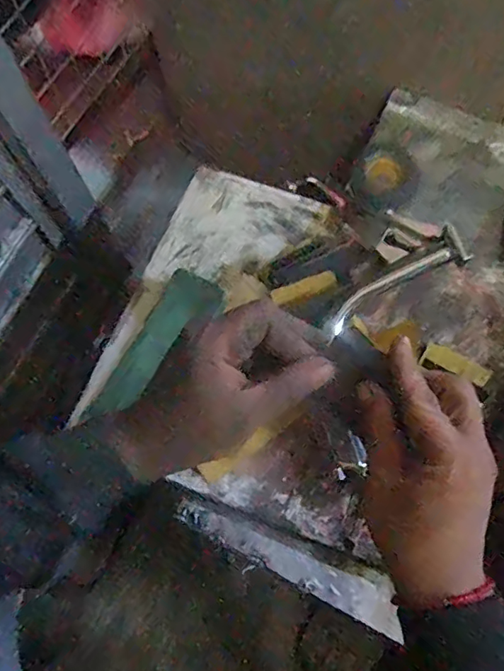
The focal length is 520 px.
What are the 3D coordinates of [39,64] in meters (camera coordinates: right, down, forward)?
(-0.316, -0.401, 0.862)

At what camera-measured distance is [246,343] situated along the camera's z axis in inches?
11.67

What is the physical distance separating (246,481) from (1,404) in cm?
48.0

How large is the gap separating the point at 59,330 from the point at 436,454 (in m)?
0.729

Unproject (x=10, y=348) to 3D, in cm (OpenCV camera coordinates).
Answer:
(-35.0, 2.3, 79.1)

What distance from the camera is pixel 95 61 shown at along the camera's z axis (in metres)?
0.954

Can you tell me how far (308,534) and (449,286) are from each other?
0.308 meters

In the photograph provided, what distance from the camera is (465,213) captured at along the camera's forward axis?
24.35 inches

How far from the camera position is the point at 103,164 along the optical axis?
42.16 inches

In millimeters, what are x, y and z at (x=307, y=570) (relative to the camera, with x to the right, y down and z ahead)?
(53, 226, 475)

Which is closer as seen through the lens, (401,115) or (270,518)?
(270,518)

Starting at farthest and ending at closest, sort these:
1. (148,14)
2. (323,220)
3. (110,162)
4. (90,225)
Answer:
1. (110,162)
2. (148,14)
3. (90,225)
4. (323,220)

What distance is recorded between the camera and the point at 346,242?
602 millimetres

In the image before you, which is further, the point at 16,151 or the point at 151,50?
the point at 151,50

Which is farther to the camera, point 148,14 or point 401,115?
point 148,14

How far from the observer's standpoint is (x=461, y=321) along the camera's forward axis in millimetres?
558

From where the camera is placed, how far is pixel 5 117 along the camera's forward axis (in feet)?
2.080

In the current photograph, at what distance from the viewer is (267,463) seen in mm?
509

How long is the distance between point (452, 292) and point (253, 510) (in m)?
0.319

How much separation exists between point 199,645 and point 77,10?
0.907m

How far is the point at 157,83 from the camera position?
107.8 cm

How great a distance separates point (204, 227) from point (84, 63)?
499mm

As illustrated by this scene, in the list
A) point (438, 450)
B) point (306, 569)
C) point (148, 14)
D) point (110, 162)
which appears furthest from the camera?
point (110, 162)
